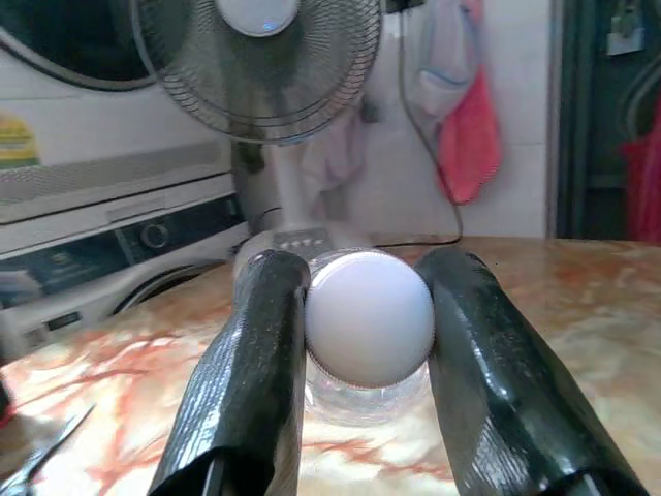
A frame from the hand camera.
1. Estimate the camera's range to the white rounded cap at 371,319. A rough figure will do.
Roughly 9 centimeters
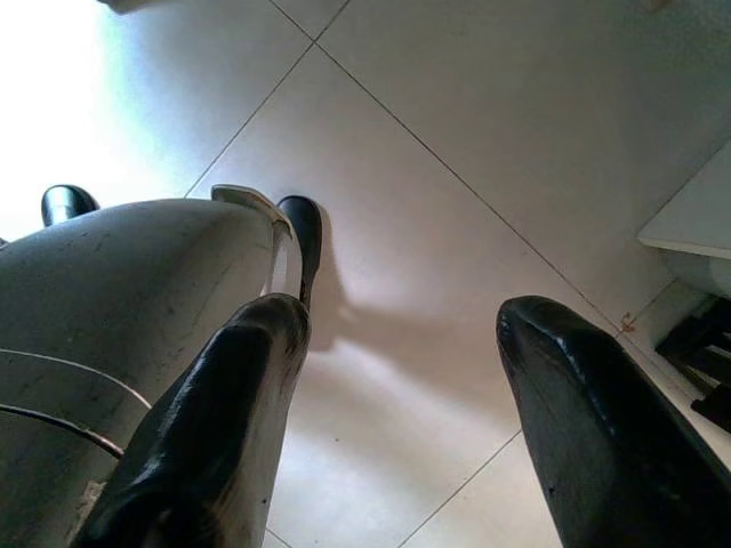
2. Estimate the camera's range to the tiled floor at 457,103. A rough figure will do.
Roughly 58 centimeters
